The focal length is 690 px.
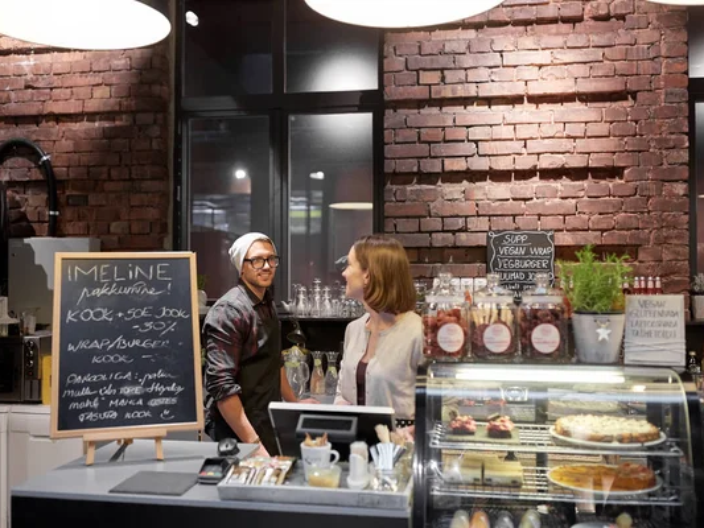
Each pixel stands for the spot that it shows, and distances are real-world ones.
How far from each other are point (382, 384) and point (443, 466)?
690 millimetres

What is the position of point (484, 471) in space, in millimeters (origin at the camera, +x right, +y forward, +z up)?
(414, 2175, -653)

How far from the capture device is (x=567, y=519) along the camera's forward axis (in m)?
2.18

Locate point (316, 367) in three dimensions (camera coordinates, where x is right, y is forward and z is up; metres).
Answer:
(-0.21, 4.13, -0.62)

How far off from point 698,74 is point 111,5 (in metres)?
3.69

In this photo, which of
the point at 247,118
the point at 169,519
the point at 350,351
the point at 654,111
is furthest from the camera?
the point at 247,118

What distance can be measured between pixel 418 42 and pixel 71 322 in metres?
2.98

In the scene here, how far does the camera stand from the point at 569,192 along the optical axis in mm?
4318

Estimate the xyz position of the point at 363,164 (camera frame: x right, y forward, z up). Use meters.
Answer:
(0.08, 4.88, 0.70)

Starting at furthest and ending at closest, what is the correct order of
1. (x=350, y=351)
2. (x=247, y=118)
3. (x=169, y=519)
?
(x=247, y=118)
(x=350, y=351)
(x=169, y=519)

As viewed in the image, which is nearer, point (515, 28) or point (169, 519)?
point (169, 519)

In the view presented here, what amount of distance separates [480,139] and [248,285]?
1.89 meters

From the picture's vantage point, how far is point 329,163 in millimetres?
4952

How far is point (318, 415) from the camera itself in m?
2.12

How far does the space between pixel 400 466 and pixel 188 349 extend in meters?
0.91

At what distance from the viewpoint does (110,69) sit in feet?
15.9

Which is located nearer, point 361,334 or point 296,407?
point 296,407

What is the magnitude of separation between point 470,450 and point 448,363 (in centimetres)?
37

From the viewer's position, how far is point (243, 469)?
2111 millimetres

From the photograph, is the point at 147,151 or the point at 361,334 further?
the point at 147,151

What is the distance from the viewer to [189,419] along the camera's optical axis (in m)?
2.49

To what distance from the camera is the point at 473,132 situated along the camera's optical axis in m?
4.42

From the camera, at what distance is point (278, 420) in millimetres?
2155
